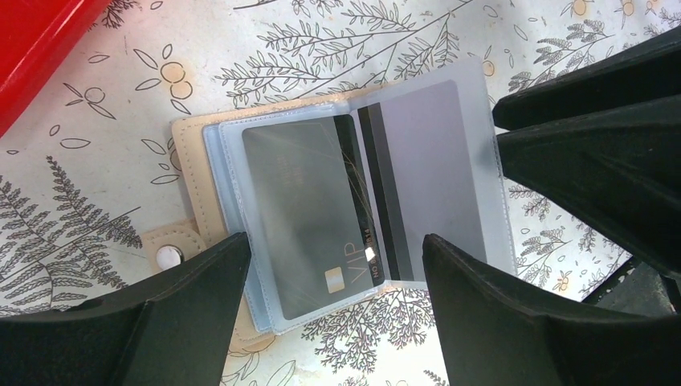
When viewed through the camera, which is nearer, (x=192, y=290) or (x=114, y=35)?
(x=192, y=290)

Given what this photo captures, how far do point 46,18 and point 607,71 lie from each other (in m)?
0.189

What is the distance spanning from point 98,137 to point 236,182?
2.27 inches

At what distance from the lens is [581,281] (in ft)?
0.761

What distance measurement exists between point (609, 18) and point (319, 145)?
230 mm

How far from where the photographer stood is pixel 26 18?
102 mm

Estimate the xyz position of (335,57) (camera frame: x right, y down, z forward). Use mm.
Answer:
(-4, -69, 172)

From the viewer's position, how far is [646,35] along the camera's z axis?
0.815 feet

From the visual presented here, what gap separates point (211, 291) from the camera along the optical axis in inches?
4.12

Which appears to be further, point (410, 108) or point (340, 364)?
point (340, 364)

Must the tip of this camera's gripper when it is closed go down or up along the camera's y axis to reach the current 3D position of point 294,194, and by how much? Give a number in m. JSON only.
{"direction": "up", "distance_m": 0.020}

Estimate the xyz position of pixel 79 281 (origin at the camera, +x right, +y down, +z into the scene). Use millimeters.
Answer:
(-107, 35, 139)

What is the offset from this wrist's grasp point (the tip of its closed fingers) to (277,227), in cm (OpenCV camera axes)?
(-2.8, -0.5, 1.0)

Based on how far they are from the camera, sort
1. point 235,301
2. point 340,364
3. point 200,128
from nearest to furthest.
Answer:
point 235,301
point 200,128
point 340,364

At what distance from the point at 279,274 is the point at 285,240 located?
0.016 meters

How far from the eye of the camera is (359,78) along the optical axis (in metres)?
0.177

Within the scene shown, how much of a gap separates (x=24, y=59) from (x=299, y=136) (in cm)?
9.6

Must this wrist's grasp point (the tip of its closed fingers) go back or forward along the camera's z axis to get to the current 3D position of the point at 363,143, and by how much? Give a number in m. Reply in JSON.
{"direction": "forward", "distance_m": 0.019}

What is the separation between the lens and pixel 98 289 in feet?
0.463

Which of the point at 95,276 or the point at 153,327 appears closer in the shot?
the point at 153,327

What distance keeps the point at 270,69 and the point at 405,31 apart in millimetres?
77

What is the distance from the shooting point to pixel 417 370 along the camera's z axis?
19.1cm

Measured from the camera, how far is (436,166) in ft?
0.463

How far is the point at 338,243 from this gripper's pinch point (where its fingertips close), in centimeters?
1.8

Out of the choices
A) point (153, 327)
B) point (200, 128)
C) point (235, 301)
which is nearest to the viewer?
point (153, 327)

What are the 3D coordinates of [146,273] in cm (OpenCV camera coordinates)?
(-8.4, 3.3, 14.7)

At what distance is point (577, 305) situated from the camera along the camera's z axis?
75mm
